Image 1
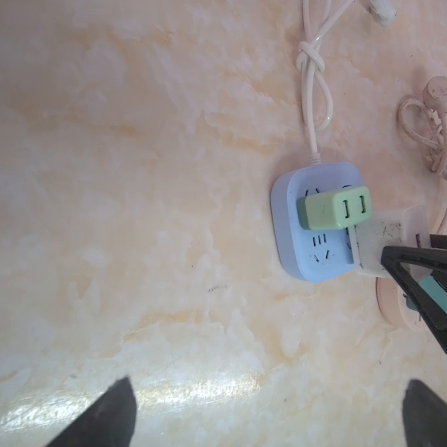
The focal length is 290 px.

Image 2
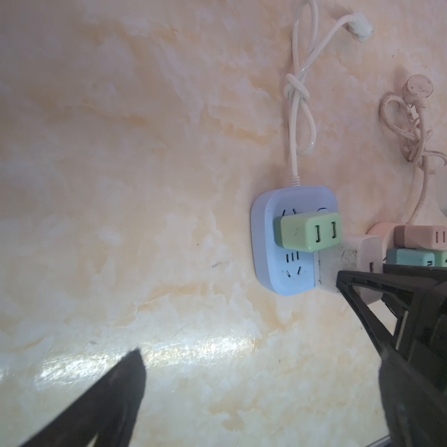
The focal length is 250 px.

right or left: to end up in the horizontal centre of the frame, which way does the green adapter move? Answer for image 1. Left.
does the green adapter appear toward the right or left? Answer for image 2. Right.
